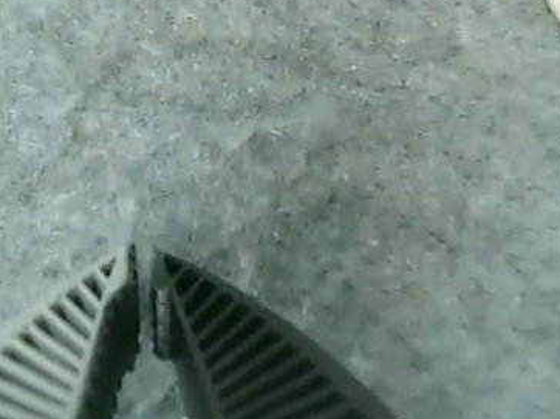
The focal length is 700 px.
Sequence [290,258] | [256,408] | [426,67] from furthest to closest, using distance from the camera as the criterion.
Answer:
[426,67] → [290,258] → [256,408]

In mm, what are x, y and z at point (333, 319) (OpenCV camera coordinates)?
(13, 26, 175)

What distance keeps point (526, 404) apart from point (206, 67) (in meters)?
0.115

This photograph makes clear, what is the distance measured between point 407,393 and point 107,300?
0.087 m

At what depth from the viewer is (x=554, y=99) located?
20.9 centimetres

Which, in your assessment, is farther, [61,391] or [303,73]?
[303,73]

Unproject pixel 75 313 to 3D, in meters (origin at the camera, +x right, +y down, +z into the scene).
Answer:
(-0.033, 0.017, 0.110)

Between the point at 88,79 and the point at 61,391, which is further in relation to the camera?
the point at 88,79

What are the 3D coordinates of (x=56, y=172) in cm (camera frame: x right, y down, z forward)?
(-5.6, -0.9, 17.0)

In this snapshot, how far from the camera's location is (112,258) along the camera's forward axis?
0.419ft

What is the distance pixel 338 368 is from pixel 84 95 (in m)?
0.110

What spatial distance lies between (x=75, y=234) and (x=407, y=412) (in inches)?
3.49

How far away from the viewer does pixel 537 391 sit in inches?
7.12

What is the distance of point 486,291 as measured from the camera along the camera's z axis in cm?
18.6

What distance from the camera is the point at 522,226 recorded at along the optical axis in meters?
0.194

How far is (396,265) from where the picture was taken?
7.19 inches

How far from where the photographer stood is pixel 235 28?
0.637 ft

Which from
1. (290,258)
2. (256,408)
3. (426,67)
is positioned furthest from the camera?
(426,67)

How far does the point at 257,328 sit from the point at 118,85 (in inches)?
3.73

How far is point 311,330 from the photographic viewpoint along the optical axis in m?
0.172

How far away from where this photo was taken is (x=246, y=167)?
0.596 ft

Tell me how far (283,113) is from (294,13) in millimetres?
33

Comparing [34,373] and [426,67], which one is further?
[426,67]
